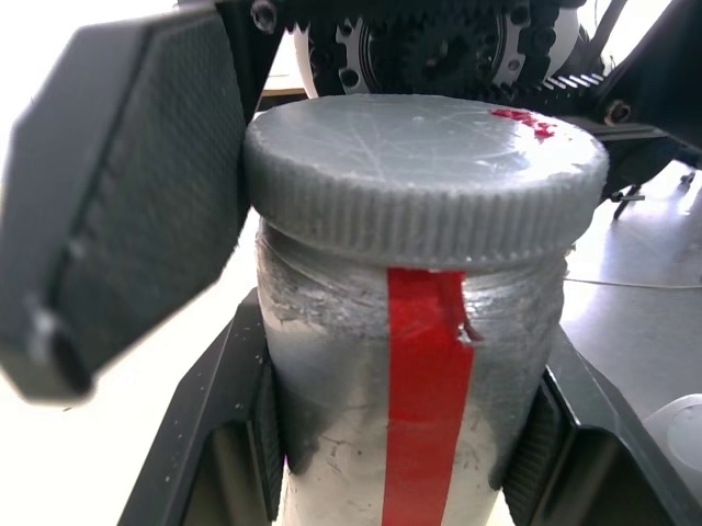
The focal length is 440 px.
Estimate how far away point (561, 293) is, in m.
0.060
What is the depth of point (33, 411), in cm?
27.0
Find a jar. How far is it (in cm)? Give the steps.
Pixel: (422, 407)
Opposite edges: (262, 310), (561, 310)
Size in the image = 561 − 262 = 299 px
True size ≈ 4.2 cm
Distance from the camera = focal length × true size ÷ size in the image = 440 × 4.2 ÷ 299 = 6.2 cm
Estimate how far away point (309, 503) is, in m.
0.073
